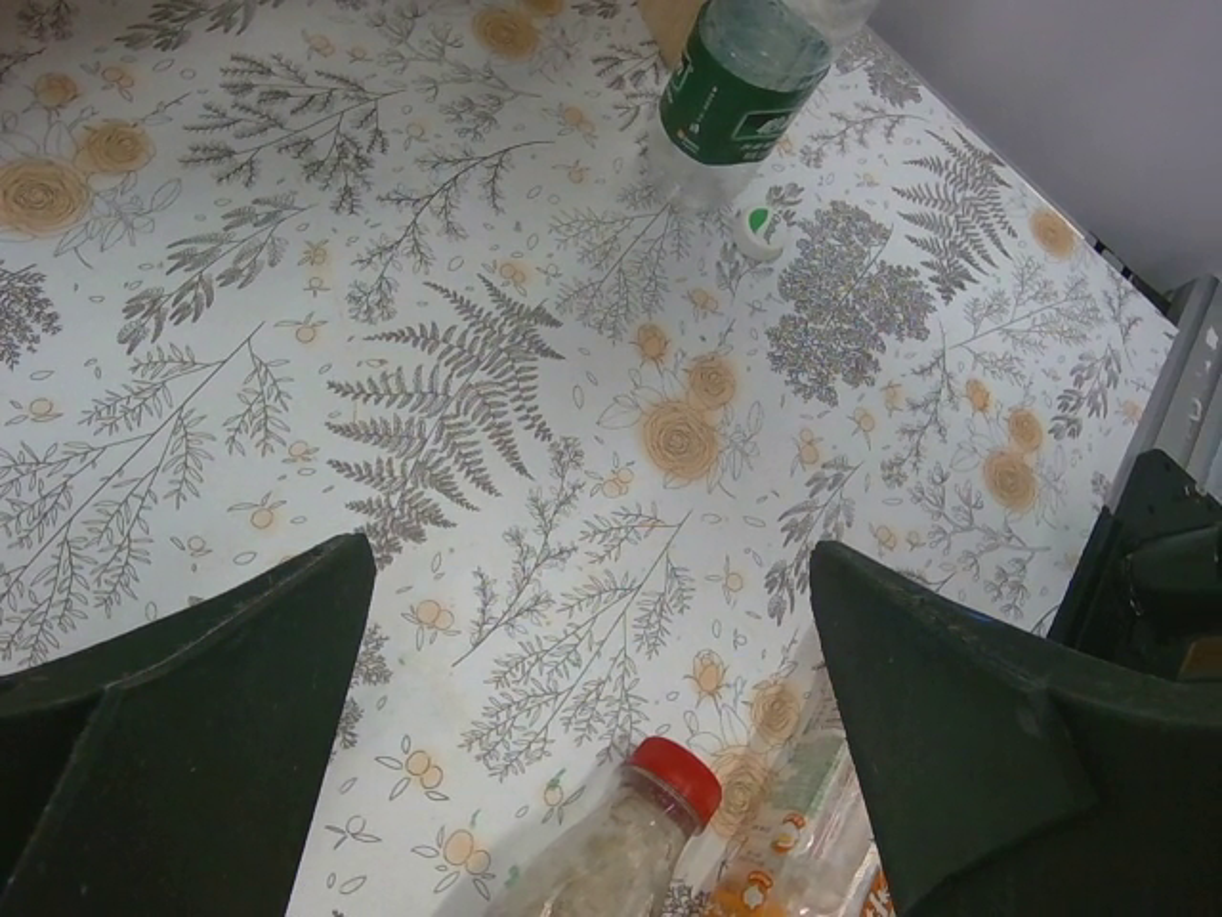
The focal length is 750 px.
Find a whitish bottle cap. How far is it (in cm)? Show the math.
Pixel: (760, 234)
Opposite edges: (760, 205), (760, 260)
Size in the image = 260 - 205 = 55 px
Physical size ≈ 3.3 cm
Depth = focal length × physical size / size in the image = 750 × 3.3 / 55 = 45.0 cm
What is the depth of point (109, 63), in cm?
35.4
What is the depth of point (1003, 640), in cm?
9.2
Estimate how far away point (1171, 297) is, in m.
0.593
